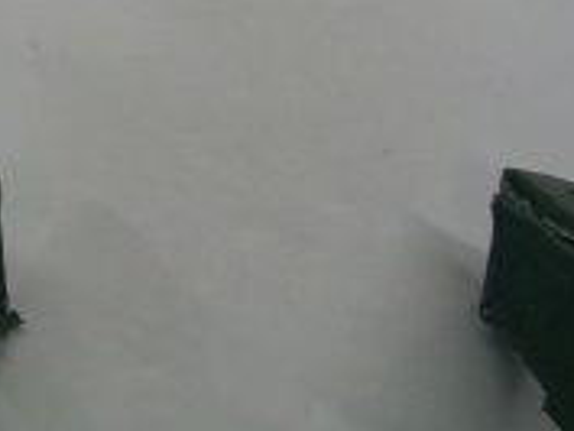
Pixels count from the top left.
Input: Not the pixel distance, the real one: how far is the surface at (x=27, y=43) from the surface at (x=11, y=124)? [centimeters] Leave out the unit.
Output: 1.8
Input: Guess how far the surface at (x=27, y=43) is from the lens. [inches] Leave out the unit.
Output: 4.9
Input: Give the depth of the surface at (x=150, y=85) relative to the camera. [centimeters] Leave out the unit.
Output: 12.3
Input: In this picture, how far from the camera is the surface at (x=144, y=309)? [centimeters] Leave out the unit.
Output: 10.6
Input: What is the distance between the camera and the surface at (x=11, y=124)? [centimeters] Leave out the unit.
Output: 11.6
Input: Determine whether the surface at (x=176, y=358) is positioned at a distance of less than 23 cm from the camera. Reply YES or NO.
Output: YES
